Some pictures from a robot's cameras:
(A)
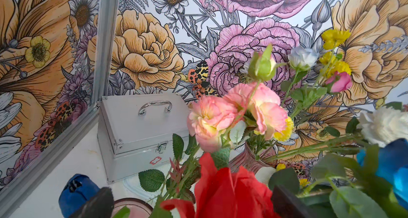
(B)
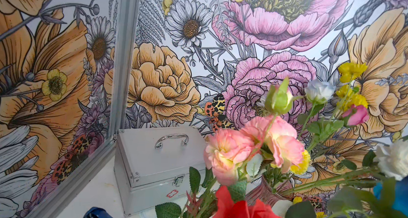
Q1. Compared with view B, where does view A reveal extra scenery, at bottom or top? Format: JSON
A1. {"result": "bottom"}

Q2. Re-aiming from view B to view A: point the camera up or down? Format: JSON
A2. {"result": "down"}

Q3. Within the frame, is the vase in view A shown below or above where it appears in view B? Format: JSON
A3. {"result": "above"}

